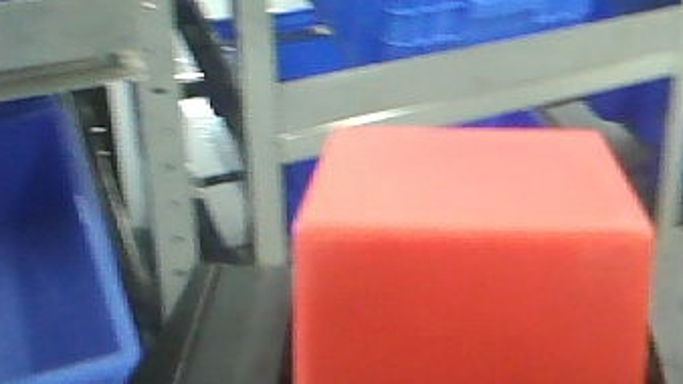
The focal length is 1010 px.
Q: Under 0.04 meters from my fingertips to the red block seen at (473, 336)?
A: yes
